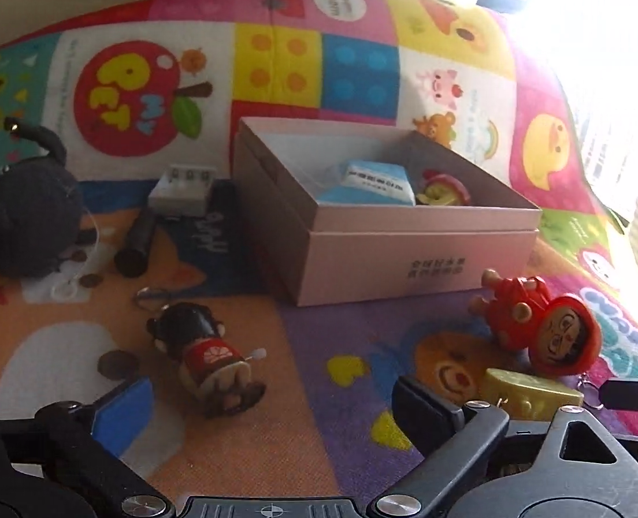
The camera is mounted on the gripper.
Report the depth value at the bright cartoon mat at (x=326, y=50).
about 18.1 inches
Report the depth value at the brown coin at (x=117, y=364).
about 7.9 inches
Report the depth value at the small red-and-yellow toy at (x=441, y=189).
about 14.3 inches
